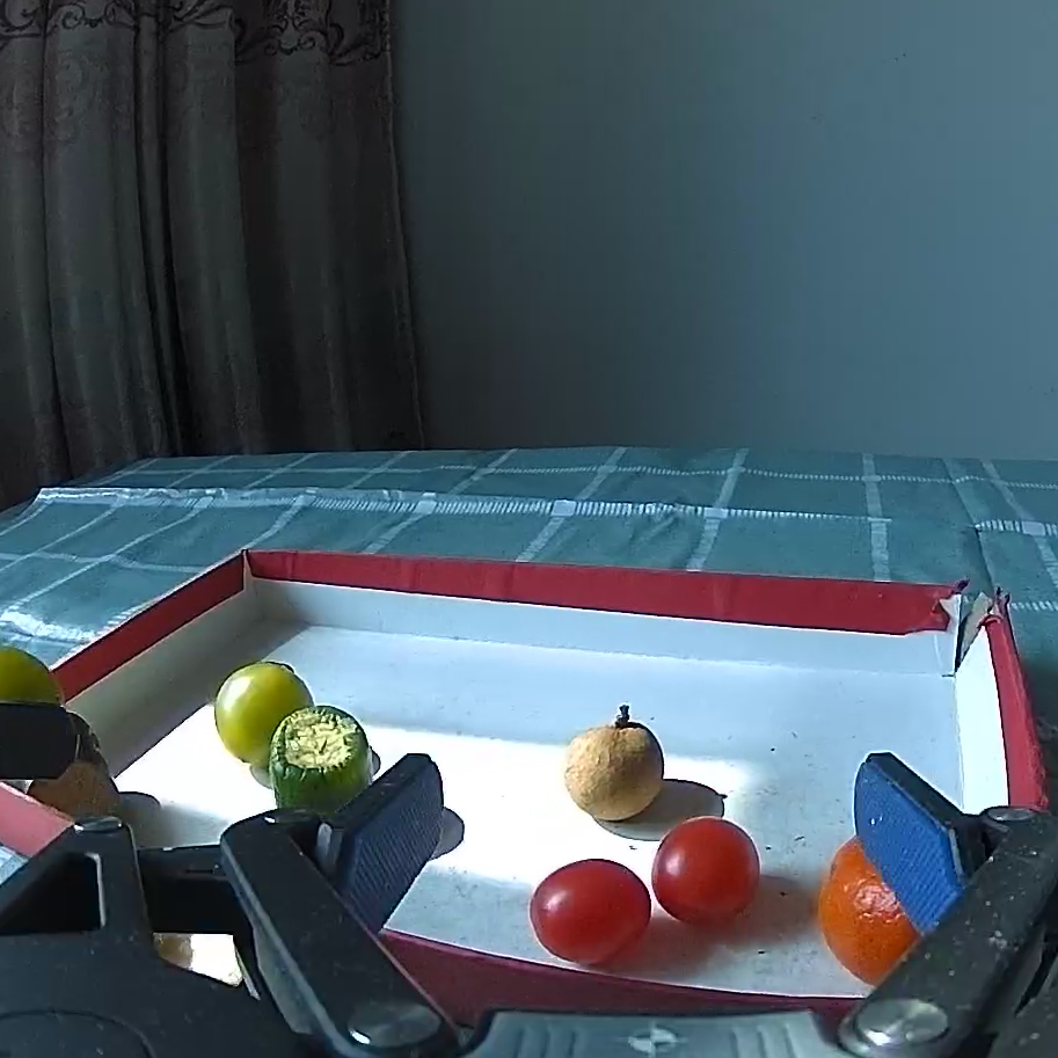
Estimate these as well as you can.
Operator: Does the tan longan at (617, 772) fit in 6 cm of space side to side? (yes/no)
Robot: Yes
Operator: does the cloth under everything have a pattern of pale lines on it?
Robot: yes, it has pale lines crossing over it.
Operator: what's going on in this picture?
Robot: a gripper with blue-padded jaws is in front of a shallow red and white box holding small fruits and vegetables, on a checked cloth with a curtain and plain wall behind.
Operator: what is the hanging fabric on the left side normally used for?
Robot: covering a window
